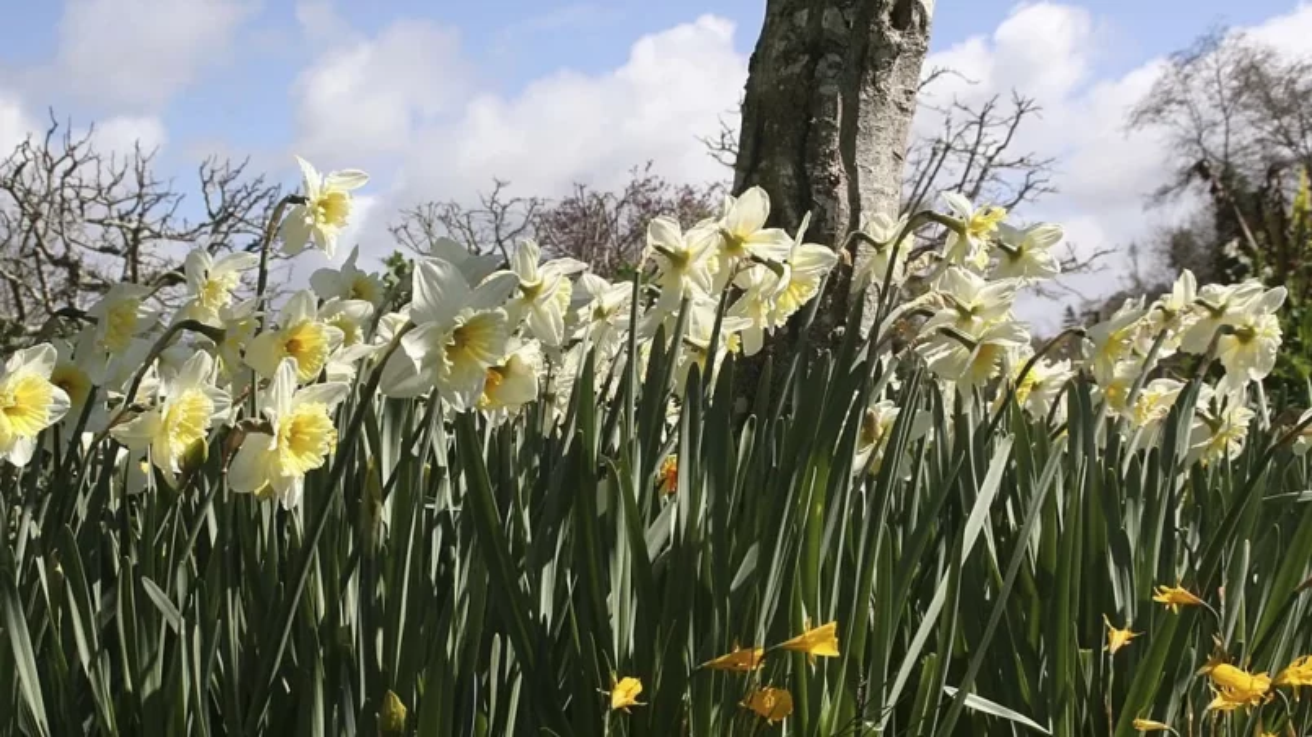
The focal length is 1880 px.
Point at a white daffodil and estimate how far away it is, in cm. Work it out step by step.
Position in the image: (450, 335)
Opposite edges: (416, 395), (493, 274)
Apparent size = √((493 − 416)² + (395 − 274)²) = 143 px
Physical size ≈ 8.5 cm
Distance = focal length × physical size ÷ apparent size = 1880 × 8.5 ÷ 143 = 111.7 cm
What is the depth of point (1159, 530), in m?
1.353
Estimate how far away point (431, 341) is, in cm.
111.0
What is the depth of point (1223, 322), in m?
1.636
